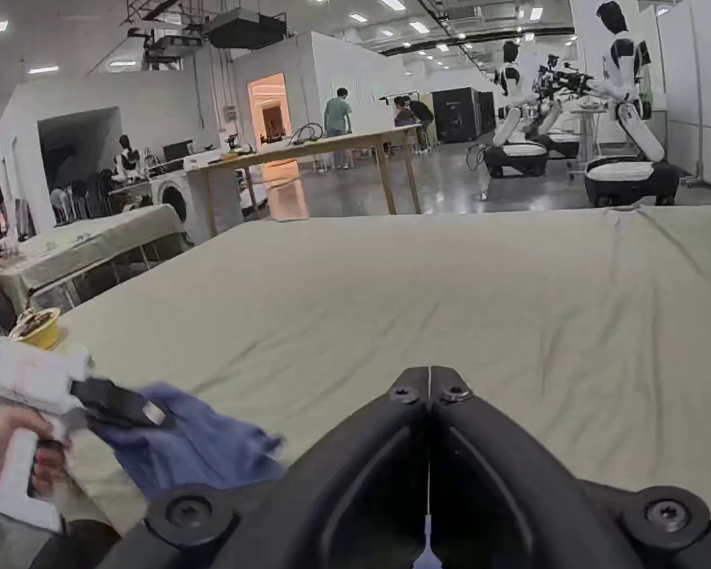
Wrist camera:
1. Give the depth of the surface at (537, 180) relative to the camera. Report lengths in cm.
315.2
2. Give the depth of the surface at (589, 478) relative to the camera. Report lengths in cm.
25.0
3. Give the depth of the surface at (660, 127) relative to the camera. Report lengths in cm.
257.7
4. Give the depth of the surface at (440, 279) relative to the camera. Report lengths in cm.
71.0
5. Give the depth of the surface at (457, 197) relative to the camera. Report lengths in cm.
321.2
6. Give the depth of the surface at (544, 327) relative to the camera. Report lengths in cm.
47.5
